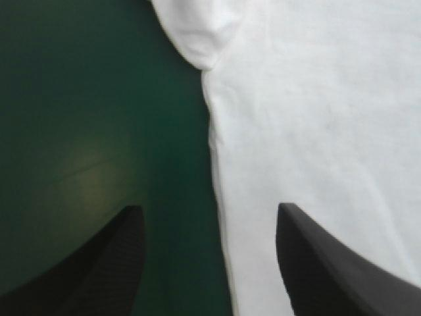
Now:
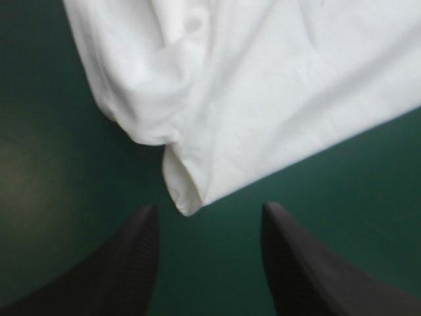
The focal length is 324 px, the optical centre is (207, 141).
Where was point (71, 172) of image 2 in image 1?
out of view
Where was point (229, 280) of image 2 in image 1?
out of view
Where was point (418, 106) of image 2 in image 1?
out of view
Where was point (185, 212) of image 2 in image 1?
out of view
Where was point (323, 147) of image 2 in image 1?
out of view
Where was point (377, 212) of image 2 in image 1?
out of view
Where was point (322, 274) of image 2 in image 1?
on the gripper
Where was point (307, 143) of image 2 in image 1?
out of view
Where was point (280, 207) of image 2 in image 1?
on the gripper
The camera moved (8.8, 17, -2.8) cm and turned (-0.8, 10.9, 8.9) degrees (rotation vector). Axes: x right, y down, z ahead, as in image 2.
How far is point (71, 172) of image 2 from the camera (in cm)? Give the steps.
Match in image 1: out of view, so can't triangulate
Depth ≈ 21.9 cm
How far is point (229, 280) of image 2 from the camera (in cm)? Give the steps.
Match in image 1: out of view, so can't triangulate
Depth ≈ 25.0 cm
